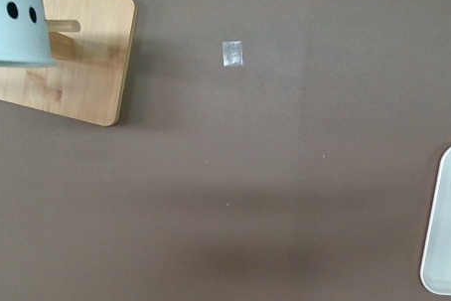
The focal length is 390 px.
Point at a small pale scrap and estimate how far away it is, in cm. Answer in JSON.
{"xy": [231, 49], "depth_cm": 48.1}
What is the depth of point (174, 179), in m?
0.515
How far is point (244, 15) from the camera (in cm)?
47.3
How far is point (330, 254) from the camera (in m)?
0.541
